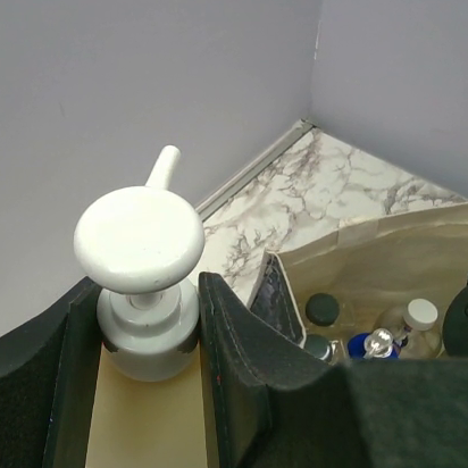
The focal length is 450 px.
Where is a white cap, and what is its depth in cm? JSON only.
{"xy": [420, 312], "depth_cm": 48.1}
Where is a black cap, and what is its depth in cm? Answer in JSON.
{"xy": [322, 307], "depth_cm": 49.3}
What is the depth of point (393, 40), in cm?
74.9
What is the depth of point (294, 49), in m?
0.819
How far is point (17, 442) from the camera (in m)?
0.063
